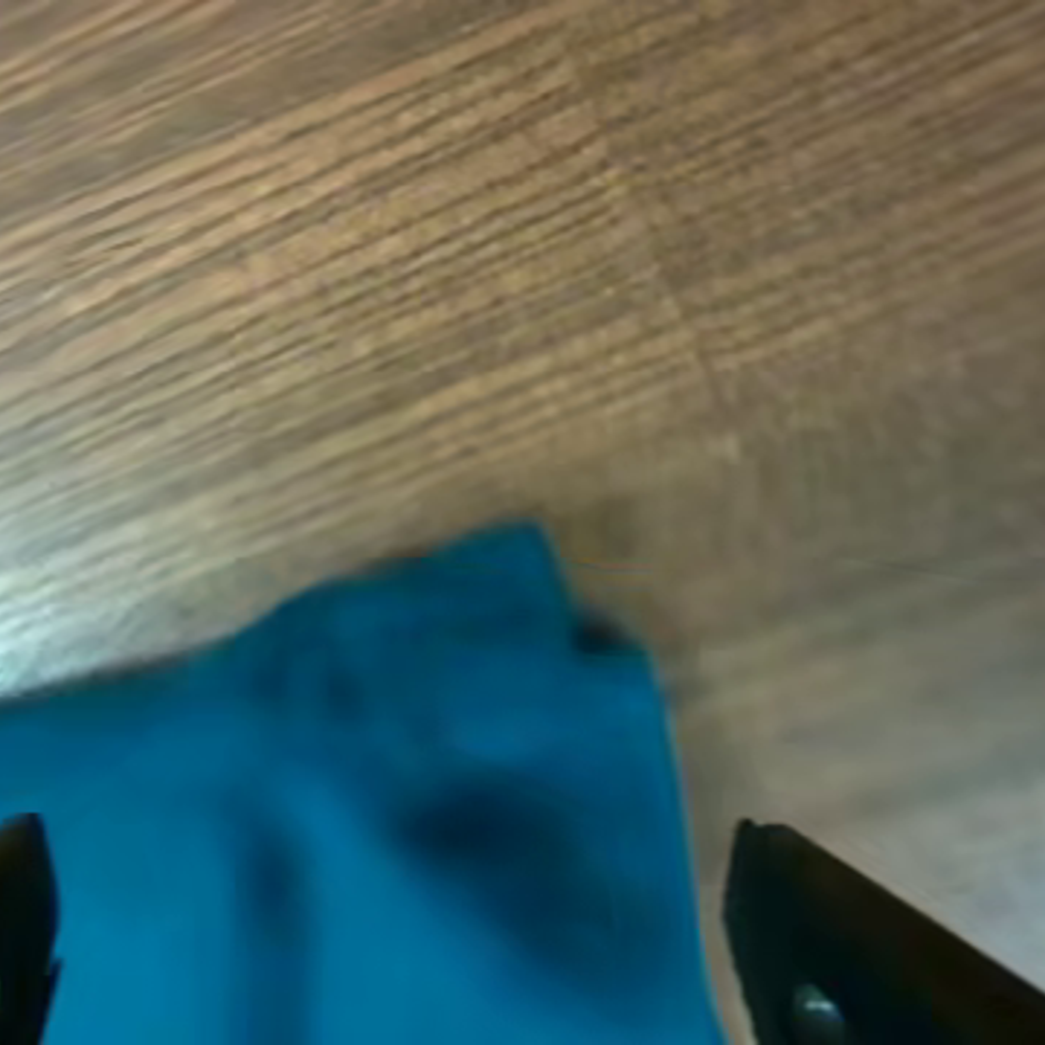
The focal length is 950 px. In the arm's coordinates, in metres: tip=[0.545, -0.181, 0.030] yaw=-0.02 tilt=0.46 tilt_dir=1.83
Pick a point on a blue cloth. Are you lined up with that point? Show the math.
Blue cloth: at (358, 802)
Going straight down, the gripper lands at: (447, 773)
Offset right in the picture ~ -0.012 m
Offset up in the picture ~ -0.005 m
Picture right, in the arm's axes = (cos(yaw), sin(yaw)) = (cos(-0.02), sin(-0.02)) = (1.000, -0.020)
Picture up, in the arm's axes = (-sin(yaw), cos(yaw)) = (0.020, 1.000)
Move = offset right * picture right + offset up * picture up = -0.012 * (1.000, -0.020) + (-0.005) * (0.020, 1.000) = (-0.012, -0.005) m
Target = tip + move = (0.545, -0.181) + (-0.012, -0.005) = (0.533, -0.186) m
Distance to move = sqrt((-0.012)**2 + (-0.005)**2) = 0.013 m
Lined up (within 0.02 m)? 0.013 < 0.02, so yes
